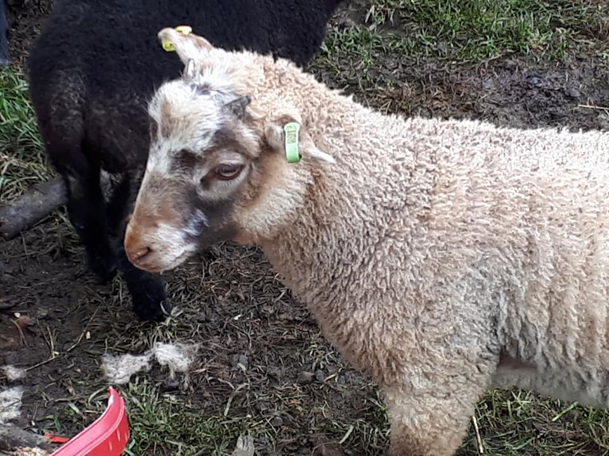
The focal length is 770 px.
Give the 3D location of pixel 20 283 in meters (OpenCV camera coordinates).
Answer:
(-1.57, 0.31, 4.27)

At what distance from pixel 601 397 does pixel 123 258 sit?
231 centimetres

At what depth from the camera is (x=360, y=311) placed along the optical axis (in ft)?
8.84

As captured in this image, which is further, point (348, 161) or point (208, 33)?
point (208, 33)

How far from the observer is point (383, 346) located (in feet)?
8.79

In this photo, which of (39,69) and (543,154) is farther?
(39,69)

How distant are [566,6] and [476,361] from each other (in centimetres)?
468

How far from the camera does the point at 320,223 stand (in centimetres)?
267

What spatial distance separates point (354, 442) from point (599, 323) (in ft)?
4.55

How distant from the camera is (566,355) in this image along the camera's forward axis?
2.62 meters

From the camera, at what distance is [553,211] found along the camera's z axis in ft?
8.29

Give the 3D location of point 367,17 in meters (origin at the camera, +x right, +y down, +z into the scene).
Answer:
(0.53, -1.76, 6.44)

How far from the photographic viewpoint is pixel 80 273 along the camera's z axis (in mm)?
4336

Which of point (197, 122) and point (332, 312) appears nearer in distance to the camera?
point (197, 122)

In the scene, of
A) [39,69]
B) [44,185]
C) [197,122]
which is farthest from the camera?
[44,185]

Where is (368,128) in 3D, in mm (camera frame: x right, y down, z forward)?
(224, -348, 2693)

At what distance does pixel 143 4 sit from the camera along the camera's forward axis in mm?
3758

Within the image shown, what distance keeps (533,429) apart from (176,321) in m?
1.86

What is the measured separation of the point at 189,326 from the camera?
407 cm

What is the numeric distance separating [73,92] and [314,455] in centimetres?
194

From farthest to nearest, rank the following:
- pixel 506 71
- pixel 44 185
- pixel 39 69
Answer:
1. pixel 506 71
2. pixel 44 185
3. pixel 39 69

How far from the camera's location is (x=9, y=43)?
6.04 meters

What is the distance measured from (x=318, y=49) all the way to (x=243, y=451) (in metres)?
2.71
